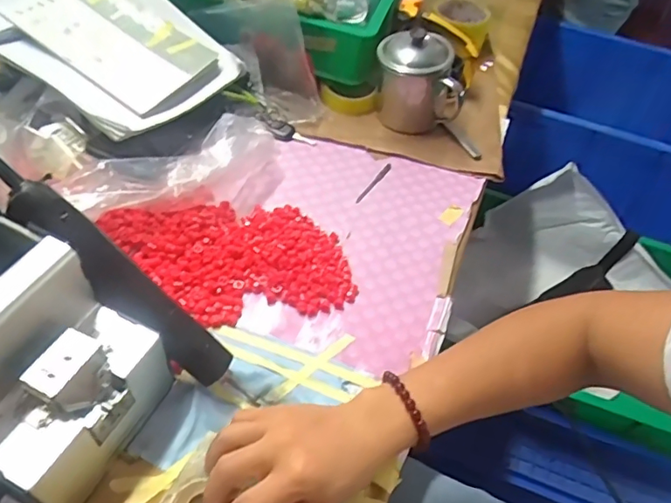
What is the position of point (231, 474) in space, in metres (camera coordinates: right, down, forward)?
(-0.067, 0.143, 0.349)

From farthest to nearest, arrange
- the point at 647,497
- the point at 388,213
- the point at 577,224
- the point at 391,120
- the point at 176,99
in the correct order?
the point at 577,224 → the point at 647,497 → the point at 391,120 → the point at 176,99 → the point at 388,213

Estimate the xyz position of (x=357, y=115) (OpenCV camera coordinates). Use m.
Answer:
(0.032, -0.197, 0.788)

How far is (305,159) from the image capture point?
68.6 cm

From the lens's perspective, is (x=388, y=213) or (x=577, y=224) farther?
(x=577, y=224)

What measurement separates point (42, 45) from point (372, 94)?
0.41 m

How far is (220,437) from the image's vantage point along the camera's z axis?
14.19 inches

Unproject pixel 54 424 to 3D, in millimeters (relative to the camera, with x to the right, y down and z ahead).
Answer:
(-180, 111, 347)

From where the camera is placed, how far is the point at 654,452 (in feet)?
2.70

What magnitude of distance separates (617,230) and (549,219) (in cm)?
12.9

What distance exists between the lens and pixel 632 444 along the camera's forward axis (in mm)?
826

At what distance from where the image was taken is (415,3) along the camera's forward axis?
3.350 feet

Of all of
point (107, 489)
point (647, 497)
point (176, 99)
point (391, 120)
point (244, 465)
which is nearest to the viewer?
point (244, 465)

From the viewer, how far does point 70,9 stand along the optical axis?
0.69 meters

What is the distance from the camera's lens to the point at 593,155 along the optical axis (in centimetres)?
114.9

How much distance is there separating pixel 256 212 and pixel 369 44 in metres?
0.31

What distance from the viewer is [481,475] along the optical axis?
842 mm

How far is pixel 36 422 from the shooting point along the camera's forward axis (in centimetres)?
34.7

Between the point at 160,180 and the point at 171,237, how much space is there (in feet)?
0.19

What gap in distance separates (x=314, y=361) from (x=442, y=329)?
129 millimetres

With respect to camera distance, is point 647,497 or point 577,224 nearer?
point 647,497

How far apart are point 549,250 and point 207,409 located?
0.81m

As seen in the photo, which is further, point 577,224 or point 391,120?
point 577,224
